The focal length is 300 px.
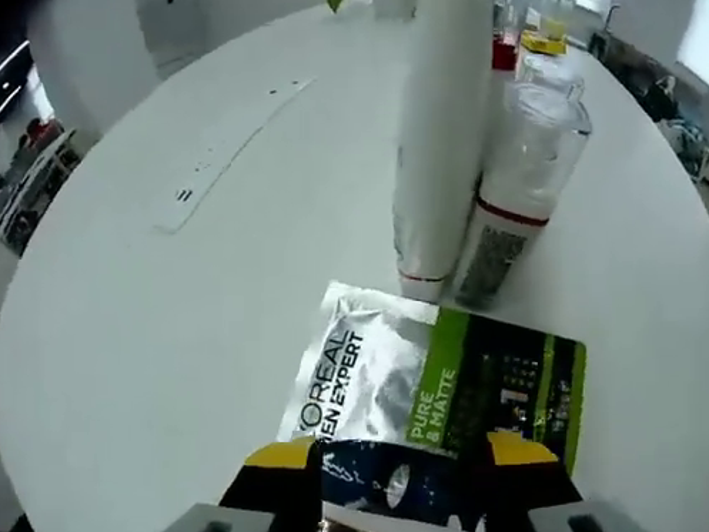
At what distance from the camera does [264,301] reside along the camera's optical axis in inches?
7.03

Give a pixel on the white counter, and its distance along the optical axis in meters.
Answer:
(141,325), 0.184 meters

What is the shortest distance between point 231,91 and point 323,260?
390 mm

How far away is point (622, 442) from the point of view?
0.10 meters

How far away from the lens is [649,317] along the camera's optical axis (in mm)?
134

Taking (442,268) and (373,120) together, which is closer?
(442,268)

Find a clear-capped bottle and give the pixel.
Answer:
(515, 183)

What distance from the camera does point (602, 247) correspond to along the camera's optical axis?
170 millimetres

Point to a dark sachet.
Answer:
(391,475)

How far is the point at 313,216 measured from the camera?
21.1 cm

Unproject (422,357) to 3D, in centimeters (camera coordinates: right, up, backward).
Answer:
(3.4, -4.6, -14.4)

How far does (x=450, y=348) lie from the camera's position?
0.14 m

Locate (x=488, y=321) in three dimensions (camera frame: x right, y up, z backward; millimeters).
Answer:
(71, -29, -147)

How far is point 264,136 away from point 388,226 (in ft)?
0.61

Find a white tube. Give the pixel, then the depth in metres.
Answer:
(438, 126), 0.072 metres

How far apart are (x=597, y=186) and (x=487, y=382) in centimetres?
22.0

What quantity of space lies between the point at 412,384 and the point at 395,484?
5.1 cm

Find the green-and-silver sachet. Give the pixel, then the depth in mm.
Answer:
(438, 385), 134 mm

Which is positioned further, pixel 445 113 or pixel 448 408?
pixel 448 408

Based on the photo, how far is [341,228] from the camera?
0.659ft

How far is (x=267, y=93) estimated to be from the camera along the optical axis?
1.179ft

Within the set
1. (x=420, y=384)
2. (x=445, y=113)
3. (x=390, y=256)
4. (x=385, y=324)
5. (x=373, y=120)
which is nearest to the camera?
(x=445, y=113)
